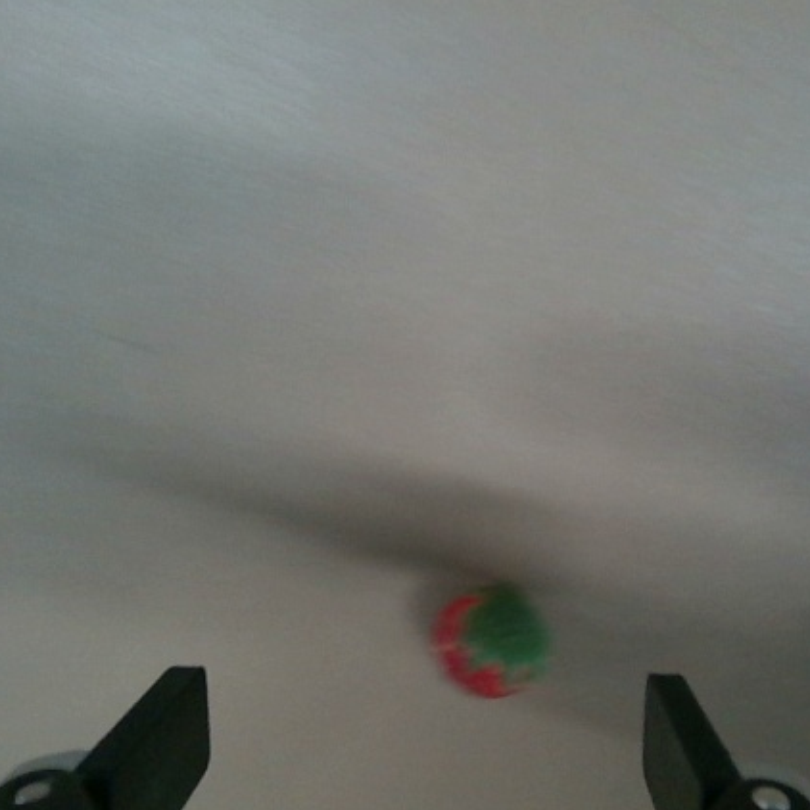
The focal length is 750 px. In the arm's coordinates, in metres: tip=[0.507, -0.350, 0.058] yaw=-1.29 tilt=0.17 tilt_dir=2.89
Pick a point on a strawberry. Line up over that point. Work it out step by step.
Strawberry: pixel (494, 642)
Spot straight below the gripper: (453, 609)
Gap right in the image ≈ 0.012 m
Gap up in the image ≈ -0.006 m
Image right, in the arm's axes = (cos(yaw), sin(yaw)) = (cos(-1.29), sin(-1.29)) = (0.277, -0.961)
Image up, in the arm's axes = (-sin(yaw), cos(yaw)) = (0.961, 0.277)
Move = gap right * image right + gap up * image up = 0.012 * (0.277, -0.961) + (-0.006) * (0.961, 0.277) = (-0.002, -0.013) m
New position = tip + move = (0.507, -0.350) + (-0.002, -0.013) = (0.505, -0.363) m
Length of the move = sqrt((-0.002)^2 + (-0.013)^2) = 0.013 m
Already lined up (within 0.02 m)? 0.013 < 0.02, so yes
